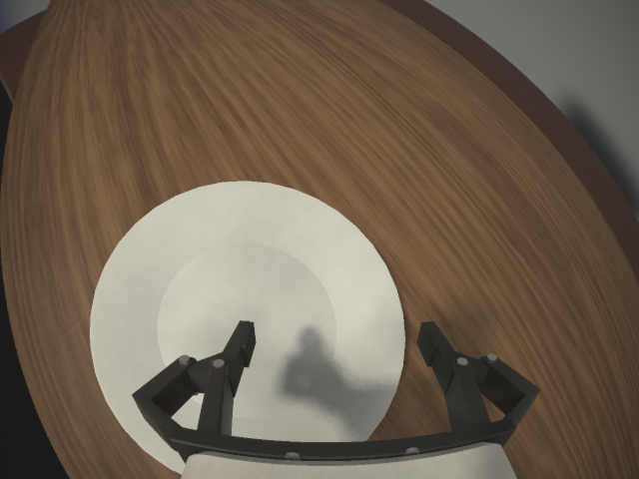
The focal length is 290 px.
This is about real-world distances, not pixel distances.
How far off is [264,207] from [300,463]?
184 mm

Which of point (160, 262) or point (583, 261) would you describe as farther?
point (583, 261)

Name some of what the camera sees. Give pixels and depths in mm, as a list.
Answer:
- plate (269, 281): 206 mm

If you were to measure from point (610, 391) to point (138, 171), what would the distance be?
65.3 centimetres

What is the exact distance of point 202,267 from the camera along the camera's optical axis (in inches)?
7.82

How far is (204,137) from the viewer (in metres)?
0.257

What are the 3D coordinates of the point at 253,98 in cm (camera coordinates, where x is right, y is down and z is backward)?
(-7.4, -15.8, -29.6)

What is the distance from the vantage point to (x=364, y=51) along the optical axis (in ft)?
1.352

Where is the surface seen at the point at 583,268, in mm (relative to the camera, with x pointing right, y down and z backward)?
(400, 45, -315)

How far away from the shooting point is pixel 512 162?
37.1cm

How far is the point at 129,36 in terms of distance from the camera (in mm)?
324

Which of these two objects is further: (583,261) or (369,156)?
(583,261)

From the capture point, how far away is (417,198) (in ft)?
0.924

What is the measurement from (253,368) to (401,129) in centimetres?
30.2

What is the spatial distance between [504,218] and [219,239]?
1.034ft

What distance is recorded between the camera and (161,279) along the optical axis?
18.5cm

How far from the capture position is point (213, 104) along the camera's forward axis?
28.0 cm

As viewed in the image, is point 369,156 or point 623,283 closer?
point 369,156
